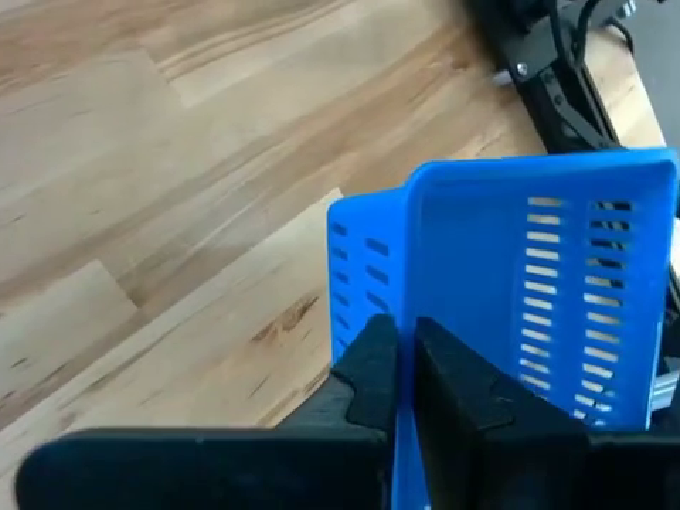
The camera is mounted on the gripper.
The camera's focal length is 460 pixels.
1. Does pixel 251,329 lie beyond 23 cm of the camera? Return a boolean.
True
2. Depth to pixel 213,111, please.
28.5 cm.
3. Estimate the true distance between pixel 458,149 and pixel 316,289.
17.0 cm.
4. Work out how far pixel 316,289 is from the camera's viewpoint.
31.0 cm.
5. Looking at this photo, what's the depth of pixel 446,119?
36.8 cm.
